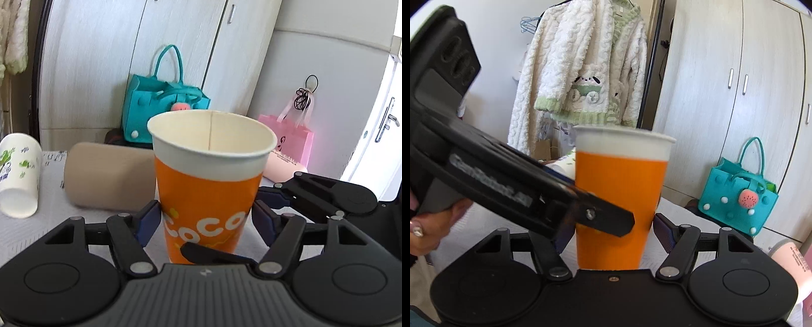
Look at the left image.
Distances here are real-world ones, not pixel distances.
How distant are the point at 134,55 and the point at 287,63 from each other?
738mm

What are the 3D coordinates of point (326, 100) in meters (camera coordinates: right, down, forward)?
(0.530, -0.261, 0.790)

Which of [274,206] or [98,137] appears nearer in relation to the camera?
[274,206]

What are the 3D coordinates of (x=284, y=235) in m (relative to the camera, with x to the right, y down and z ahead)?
(0.033, 0.029, 0.081)

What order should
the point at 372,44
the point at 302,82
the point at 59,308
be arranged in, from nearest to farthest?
the point at 59,308
the point at 372,44
the point at 302,82

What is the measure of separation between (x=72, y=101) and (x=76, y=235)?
793mm

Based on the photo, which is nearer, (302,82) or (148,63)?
(148,63)

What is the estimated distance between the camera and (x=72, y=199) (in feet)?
0.694

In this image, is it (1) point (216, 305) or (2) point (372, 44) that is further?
(2) point (372, 44)

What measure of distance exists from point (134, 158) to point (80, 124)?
67.8cm

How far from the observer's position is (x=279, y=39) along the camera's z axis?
0.987 meters

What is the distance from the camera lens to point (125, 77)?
757 mm

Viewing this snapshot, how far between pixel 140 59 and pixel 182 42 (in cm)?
19.0

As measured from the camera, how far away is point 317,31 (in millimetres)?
781

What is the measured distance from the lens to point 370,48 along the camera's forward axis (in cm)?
56.6

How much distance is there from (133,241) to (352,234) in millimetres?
91

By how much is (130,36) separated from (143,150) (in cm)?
65.0

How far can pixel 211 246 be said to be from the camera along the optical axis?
132mm

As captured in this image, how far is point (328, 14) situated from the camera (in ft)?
2.305

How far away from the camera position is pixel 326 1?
2.268 feet

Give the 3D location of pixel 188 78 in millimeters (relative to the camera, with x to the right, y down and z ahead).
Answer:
(-52, -364, 901)

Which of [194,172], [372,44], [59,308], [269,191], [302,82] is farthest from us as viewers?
[302,82]

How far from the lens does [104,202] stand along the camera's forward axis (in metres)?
0.221
